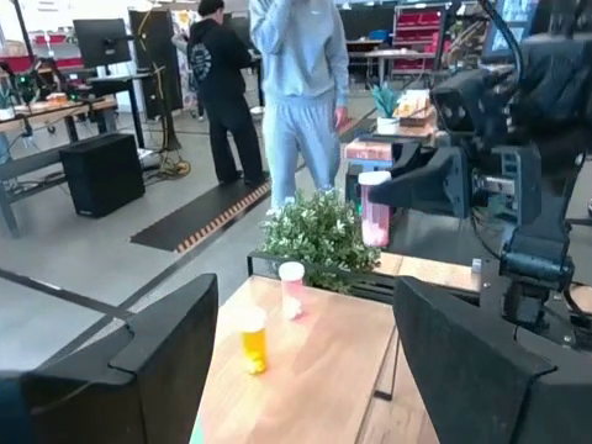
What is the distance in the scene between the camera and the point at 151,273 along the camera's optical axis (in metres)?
2.386

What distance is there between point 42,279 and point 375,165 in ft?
6.755

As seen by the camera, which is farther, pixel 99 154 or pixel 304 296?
pixel 99 154

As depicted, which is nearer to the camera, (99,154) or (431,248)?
(431,248)

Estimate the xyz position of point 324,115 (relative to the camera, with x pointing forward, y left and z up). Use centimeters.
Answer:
(213.5, -15.1, 56.6)

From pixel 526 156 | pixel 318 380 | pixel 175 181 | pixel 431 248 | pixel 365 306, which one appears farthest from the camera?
pixel 175 181

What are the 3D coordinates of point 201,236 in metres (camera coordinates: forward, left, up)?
(2.807, 0.671, -0.100)

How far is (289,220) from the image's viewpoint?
0.584 metres

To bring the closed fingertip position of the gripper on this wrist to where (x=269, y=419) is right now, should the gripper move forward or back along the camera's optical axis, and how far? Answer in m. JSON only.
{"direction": "forward", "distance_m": 0.221}

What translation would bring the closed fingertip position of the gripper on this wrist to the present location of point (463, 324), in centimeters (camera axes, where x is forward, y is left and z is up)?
(-3.2, -2.7, 0.0)

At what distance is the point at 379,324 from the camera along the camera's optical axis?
1.436ft

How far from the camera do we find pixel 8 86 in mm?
2873

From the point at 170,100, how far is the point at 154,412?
4.641 metres

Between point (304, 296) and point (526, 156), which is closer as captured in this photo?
point (526, 156)

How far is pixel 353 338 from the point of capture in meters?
0.418

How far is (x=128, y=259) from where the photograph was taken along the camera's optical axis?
8.295ft

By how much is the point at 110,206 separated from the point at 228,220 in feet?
3.293

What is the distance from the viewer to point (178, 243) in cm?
272.1

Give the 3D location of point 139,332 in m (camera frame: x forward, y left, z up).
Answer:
(0.068, 0.027, -0.019)

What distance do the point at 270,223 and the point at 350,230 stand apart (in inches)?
4.81

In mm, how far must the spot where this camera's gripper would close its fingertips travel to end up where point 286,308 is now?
353

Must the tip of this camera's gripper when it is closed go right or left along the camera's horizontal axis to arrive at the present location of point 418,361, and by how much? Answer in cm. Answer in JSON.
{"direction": "right", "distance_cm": 2.4}

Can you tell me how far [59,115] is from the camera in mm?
2867

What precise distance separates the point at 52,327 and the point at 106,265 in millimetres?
584

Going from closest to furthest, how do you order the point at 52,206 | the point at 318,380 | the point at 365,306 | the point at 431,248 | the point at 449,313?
the point at 449,313 < the point at 318,380 < the point at 365,306 < the point at 431,248 < the point at 52,206

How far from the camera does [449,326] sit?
0.082 meters

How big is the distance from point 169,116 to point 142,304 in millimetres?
2690
